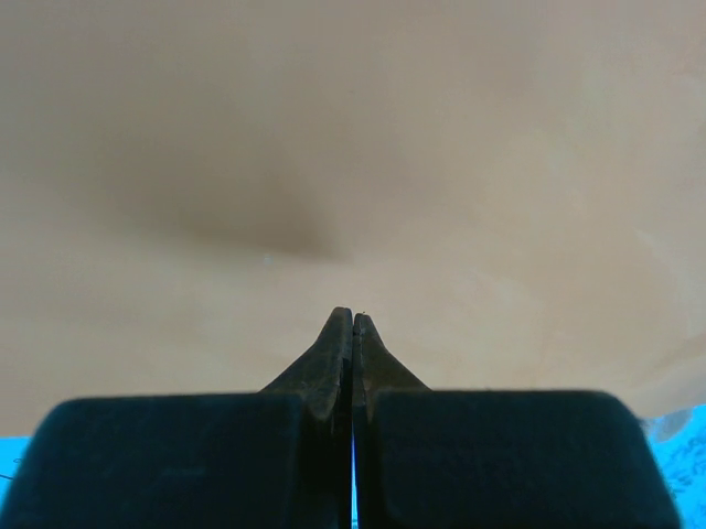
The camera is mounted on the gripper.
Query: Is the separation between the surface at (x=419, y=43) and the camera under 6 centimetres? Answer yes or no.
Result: no
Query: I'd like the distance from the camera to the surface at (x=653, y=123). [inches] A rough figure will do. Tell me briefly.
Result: The estimated depth of the surface at (x=653, y=123) from the camera is 8 inches.
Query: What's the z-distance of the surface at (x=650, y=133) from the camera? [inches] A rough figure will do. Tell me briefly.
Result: The camera sees the surface at (x=650, y=133) at a depth of 8 inches.
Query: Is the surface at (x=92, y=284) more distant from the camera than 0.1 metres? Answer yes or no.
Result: yes
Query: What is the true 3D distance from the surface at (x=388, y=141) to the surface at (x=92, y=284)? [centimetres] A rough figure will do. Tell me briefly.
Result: From the surface at (x=388, y=141) to the surface at (x=92, y=284) it is 12 centimetres.
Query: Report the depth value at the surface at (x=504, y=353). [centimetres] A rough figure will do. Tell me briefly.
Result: The estimated depth of the surface at (x=504, y=353) from the camera is 24 centimetres.
